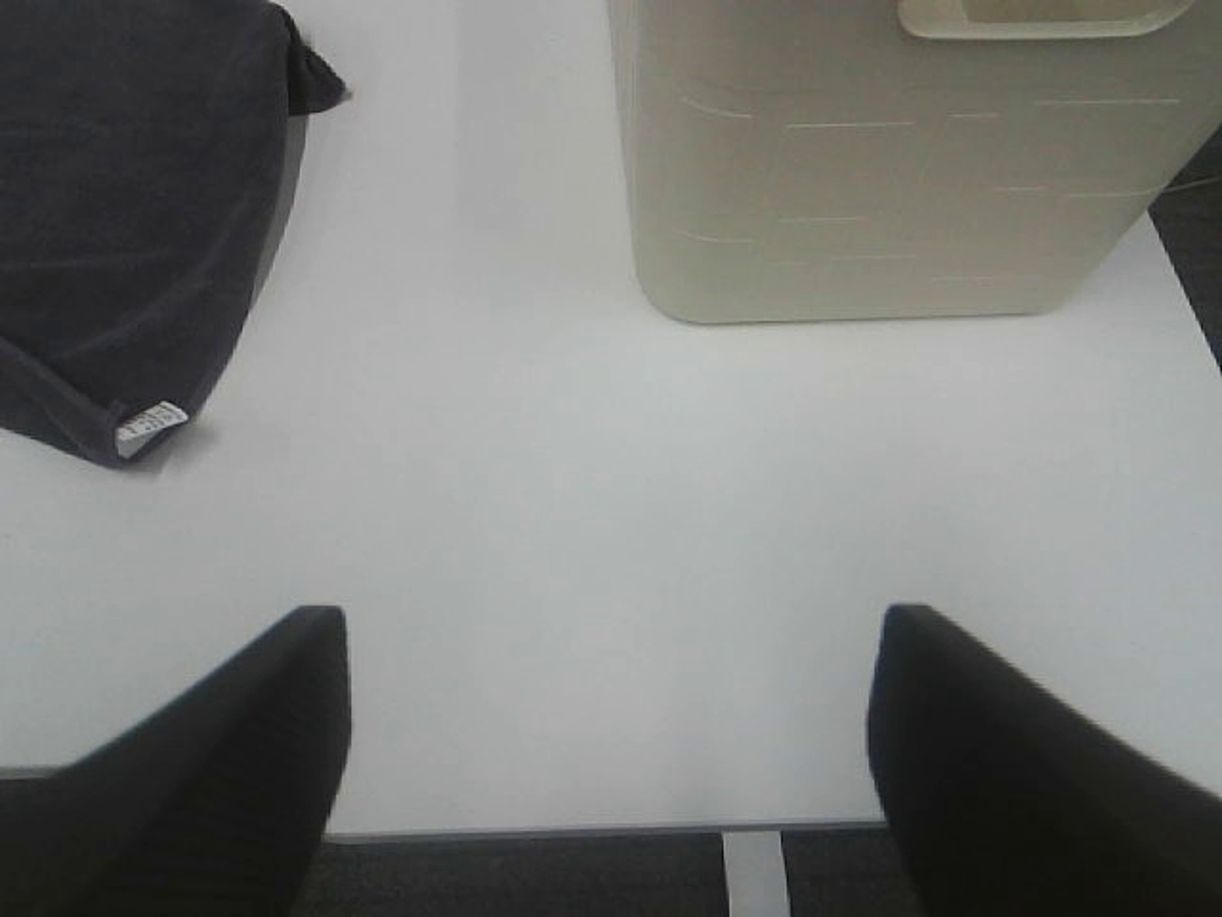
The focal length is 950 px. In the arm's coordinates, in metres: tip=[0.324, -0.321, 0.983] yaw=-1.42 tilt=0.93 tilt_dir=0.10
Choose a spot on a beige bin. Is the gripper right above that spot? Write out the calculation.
Beige bin: pixel (860, 172)
Where the gripper would land: (543, 902)
Gap right in the picture: about 0.106 m
Gap up in the picture: about 0.234 m
Picture right, in the arm's axes = (cos(yaw), sin(yaw)) = (cos(-1.42), sin(-1.42)) = (0.150, -0.989)
Picture up, in the arm's axes = (-sin(yaw), cos(yaw)) = (0.989, 0.150)
Move = gap right * picture right + gap up * picture up = 0.106 * (0.150, -0.989) + 0.234 * (0.989, 0.150) = (0.247, -0.070) m
Target = tip + move = (0.324, -0.321) + (0.247, -0.070) = (0.571, -0.391) m
Distance to move = sqrt(0.247^2 + (-0.070)^2) = 0.257 m
Lined up (within 0.02 m)? 0.257 >= 0.02, so no
